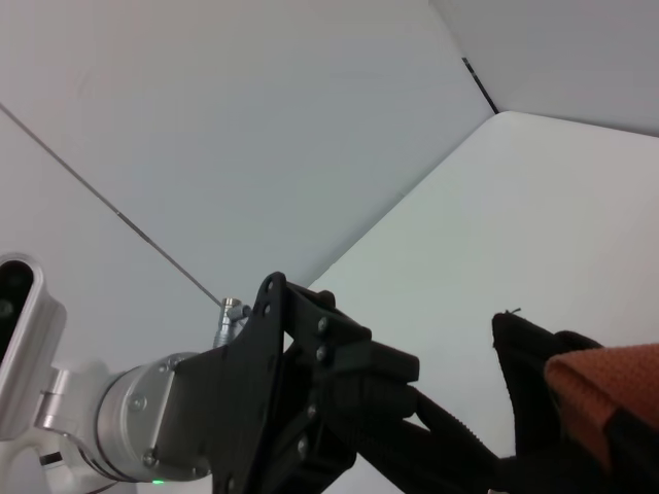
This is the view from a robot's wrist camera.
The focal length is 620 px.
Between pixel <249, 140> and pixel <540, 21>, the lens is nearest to pixel <540, 21>.
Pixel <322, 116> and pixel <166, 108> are 0.18 m apart.
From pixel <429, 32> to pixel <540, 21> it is 0.18 m.
